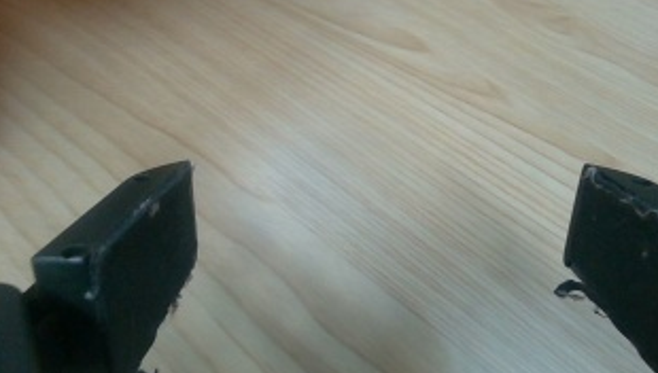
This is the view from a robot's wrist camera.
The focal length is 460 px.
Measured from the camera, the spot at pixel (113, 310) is 6.7cm away.
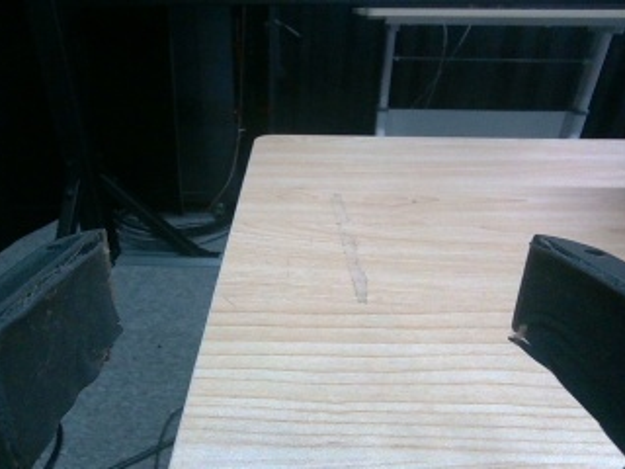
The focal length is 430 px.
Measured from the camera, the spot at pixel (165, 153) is 131.1cm away.
